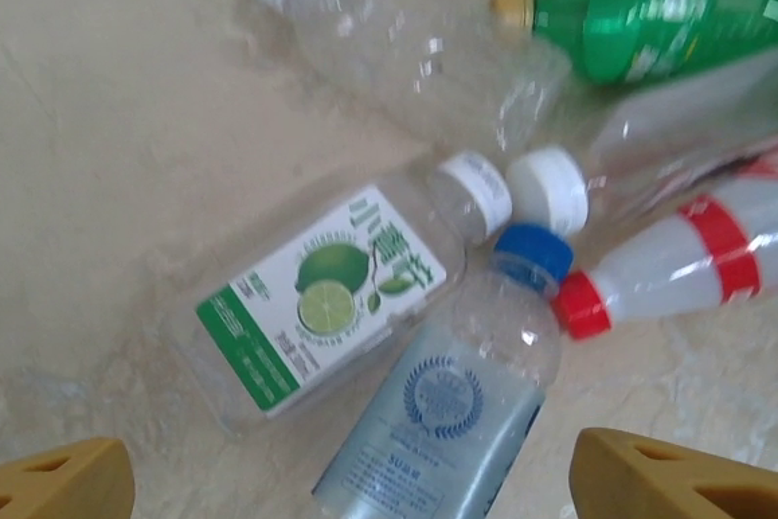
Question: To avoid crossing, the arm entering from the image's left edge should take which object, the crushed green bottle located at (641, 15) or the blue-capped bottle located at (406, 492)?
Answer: the blue-capped bottle

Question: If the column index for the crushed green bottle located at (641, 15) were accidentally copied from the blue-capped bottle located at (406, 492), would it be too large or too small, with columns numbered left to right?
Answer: too small

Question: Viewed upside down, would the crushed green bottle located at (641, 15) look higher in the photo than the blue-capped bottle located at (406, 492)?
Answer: no

